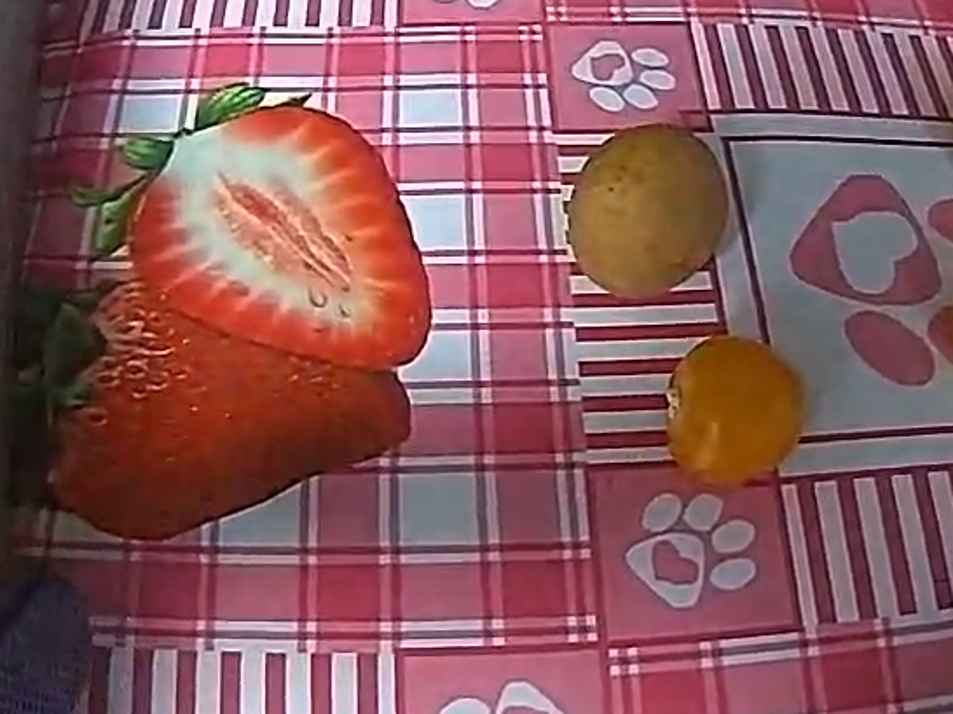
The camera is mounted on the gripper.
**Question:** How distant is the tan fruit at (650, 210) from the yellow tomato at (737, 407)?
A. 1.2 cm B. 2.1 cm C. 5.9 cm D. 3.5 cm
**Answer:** D

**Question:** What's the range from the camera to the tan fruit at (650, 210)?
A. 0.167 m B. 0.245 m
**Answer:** A

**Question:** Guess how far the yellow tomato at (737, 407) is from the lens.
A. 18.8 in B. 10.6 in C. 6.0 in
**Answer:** C

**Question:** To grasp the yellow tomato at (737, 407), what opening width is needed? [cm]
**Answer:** 2.0 cm.

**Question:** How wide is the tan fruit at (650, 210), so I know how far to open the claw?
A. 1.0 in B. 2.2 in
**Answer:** A

